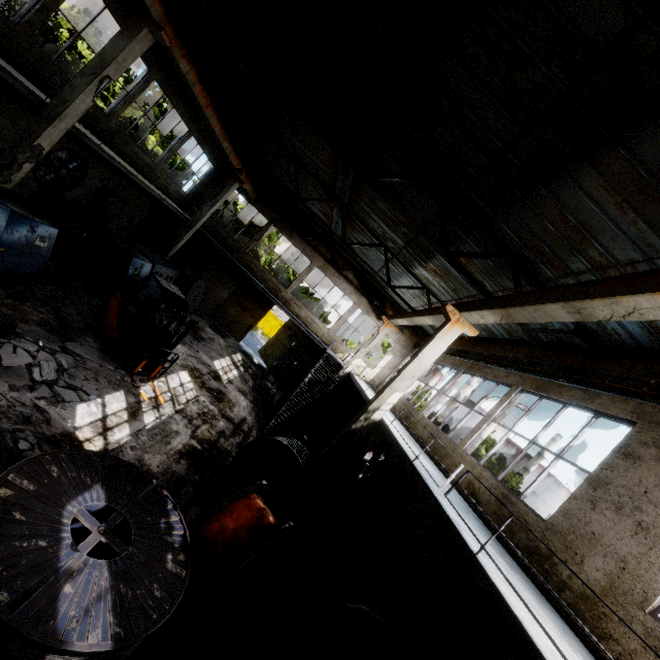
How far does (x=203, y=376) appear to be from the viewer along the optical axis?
1344 centimetres

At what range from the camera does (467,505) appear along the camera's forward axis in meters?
7.98

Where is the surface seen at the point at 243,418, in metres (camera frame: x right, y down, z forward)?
(-3.44, 3.52, 13.18)

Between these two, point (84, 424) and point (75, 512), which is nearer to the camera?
point (75, 512)

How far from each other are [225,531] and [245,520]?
0.33 m

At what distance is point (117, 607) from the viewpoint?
9.38 feet

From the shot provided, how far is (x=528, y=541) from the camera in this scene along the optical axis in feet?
20.6

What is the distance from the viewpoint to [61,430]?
6195mm

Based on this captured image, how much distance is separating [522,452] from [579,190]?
599 centimetres

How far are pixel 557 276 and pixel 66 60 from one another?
24.7m

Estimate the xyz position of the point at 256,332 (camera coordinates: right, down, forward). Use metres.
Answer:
(-7.83, 0.27, 35.06)

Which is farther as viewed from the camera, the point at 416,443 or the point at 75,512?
the point at 416,443

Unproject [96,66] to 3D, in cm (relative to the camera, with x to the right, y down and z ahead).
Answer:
(-653, -737, 923)

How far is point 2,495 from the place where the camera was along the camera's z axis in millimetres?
2879

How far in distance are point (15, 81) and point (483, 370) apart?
1654cm

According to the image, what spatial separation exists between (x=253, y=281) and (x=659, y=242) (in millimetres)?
18109

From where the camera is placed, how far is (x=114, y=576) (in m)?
3.06

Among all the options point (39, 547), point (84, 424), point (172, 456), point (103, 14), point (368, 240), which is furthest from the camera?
point (103, 14)

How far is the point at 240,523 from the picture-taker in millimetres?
5113

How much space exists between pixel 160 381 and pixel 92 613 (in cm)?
855

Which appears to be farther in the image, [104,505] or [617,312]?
[617,312]

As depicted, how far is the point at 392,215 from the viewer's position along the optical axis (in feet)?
40.7

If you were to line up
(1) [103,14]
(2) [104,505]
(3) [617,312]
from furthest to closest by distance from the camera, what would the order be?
(1) [103,14] > (3) [617,312] > (2) [104,505]
